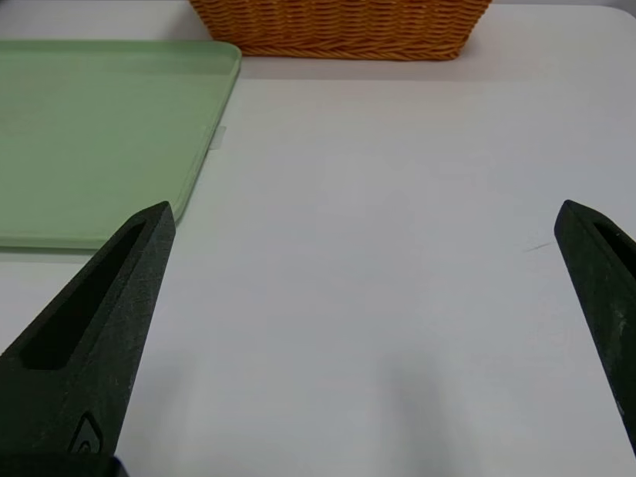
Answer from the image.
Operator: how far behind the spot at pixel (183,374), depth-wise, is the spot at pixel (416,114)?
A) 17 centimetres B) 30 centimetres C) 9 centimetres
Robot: A
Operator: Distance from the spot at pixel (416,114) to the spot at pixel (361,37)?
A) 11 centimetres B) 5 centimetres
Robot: A
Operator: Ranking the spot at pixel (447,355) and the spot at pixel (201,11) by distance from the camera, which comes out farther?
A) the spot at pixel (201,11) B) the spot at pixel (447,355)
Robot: A
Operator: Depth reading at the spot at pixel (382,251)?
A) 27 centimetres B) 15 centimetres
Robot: A
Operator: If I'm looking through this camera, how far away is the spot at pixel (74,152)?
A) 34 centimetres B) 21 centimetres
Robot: A
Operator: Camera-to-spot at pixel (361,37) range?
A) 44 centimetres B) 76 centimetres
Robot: A
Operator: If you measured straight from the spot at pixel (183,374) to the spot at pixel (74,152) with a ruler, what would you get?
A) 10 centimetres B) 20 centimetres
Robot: B
